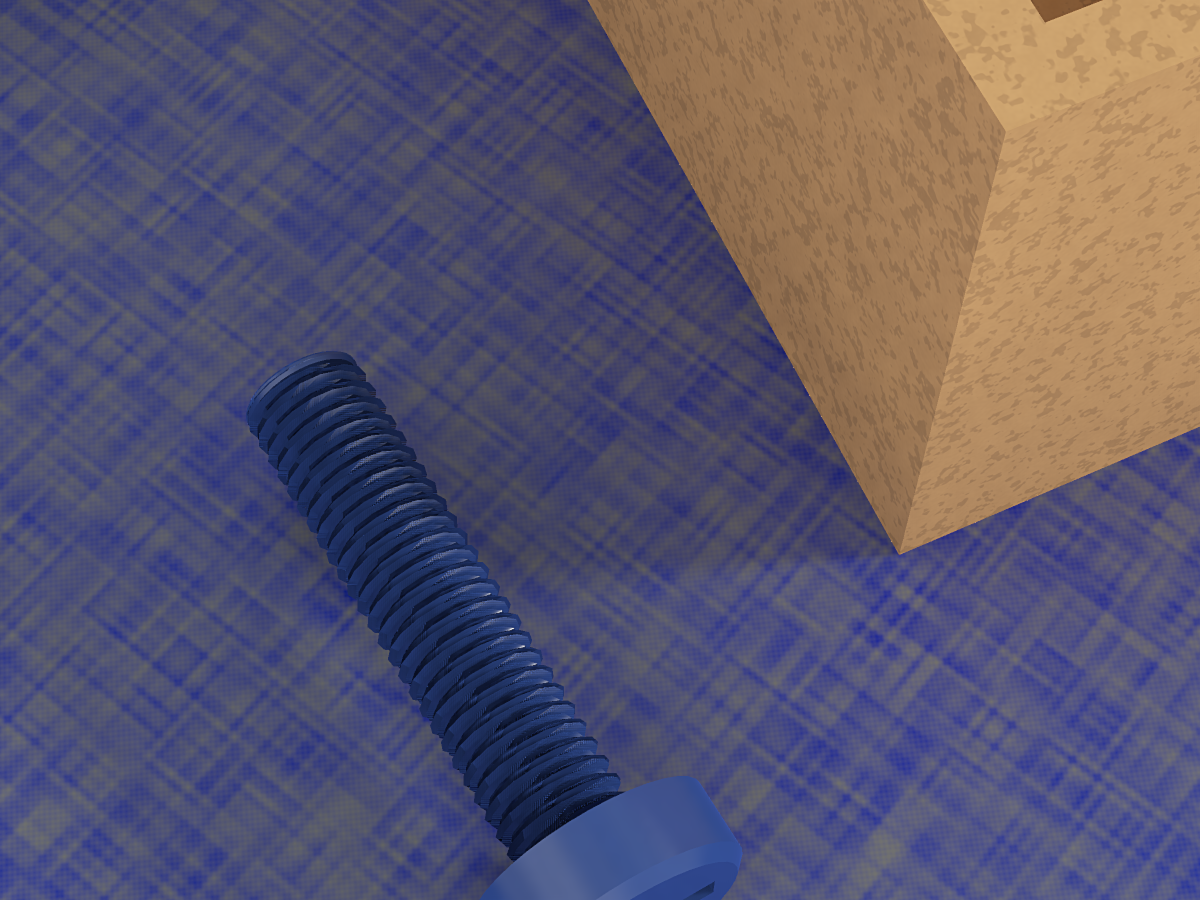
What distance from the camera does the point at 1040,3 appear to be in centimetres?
47.4

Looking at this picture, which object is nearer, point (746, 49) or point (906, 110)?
point (906, 110)

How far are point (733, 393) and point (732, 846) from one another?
0.297 feet

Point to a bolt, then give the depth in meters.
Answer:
[477, 659], 0.392 meters

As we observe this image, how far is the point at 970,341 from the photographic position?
14.58 inches

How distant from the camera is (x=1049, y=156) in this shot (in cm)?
33.3

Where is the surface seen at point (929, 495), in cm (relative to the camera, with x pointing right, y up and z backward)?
(5.0, -0.7, -41.3)

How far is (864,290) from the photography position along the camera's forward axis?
39.5 centimetres

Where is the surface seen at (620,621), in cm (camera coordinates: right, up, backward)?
(0.3, -2.7, -42.4)

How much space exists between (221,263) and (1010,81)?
170 millimetres

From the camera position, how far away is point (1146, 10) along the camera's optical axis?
1.084 feet

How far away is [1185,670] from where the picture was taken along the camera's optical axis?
1.381ft

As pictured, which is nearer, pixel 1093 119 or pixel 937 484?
pixel 1093 119

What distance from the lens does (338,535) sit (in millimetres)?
403

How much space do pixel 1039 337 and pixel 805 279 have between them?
5.1cm

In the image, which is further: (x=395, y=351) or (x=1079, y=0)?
(x=1079, y=0)

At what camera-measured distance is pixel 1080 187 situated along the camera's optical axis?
0.34 m

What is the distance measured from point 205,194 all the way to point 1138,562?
166 mm
